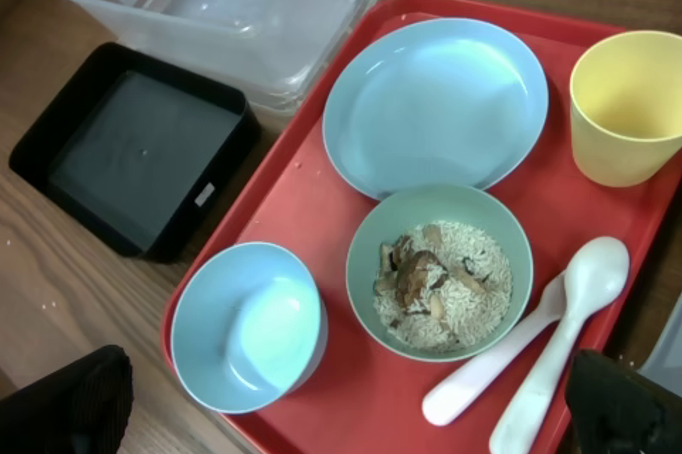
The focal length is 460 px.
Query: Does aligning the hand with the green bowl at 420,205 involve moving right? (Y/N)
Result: Y.
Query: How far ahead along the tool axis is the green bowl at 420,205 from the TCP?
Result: Roughly 23.3 cm.
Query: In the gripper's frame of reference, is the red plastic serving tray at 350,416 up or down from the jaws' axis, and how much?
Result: Down: 19.7 cm.
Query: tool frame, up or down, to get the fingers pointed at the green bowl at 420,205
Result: Down.
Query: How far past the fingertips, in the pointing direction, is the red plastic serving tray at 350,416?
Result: Roughly 15.6 cm.
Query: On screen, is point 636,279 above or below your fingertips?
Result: Above.
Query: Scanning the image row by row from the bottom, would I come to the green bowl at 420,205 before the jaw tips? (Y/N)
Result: N.
